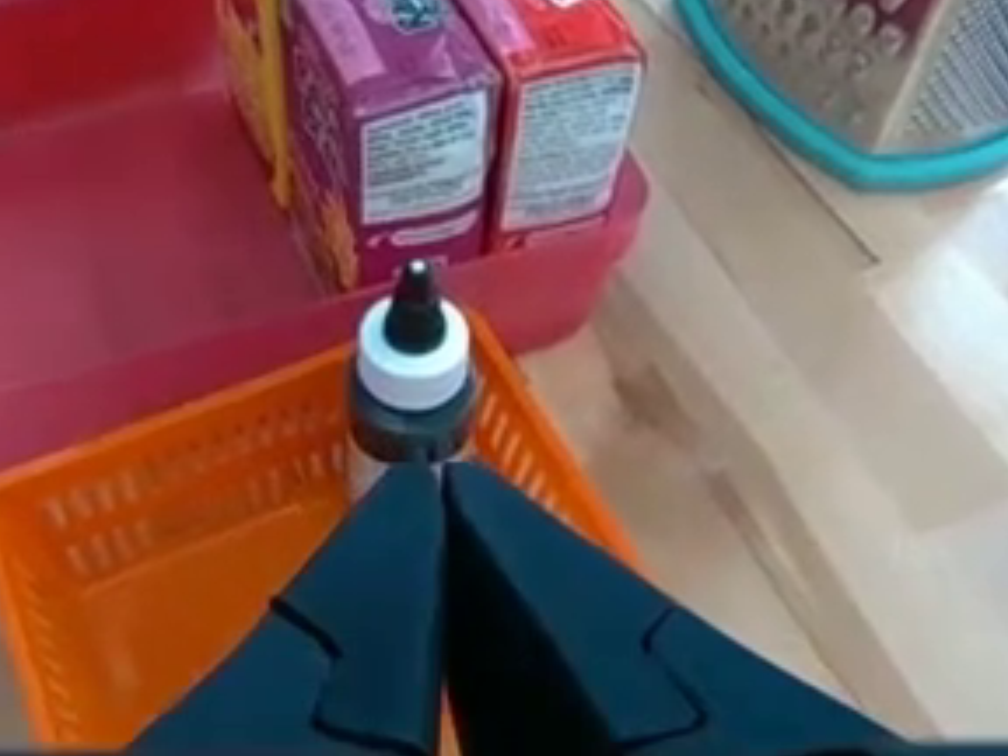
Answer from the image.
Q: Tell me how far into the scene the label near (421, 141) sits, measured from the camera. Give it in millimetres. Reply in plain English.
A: The z-distance from the camera to the label near (421, 141) is 305 millimetres.
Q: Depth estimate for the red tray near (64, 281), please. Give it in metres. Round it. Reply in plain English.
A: From the viewpoint of this photo, the red tray near (64, 281) is 0.42 metres away.
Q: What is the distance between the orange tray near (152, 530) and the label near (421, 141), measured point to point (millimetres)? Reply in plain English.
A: Measured point to point, the orange tray near (152, 530) and the label near (421, 141) are 140 millimetres apart.
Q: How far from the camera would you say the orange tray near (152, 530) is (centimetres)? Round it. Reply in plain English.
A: The distance from the camera to the orange tray near (152, 530) is 34 centimetres.
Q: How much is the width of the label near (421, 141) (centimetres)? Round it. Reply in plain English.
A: A gripper closing on the label near (421, 141) needs an opening of about 3 centimetres.
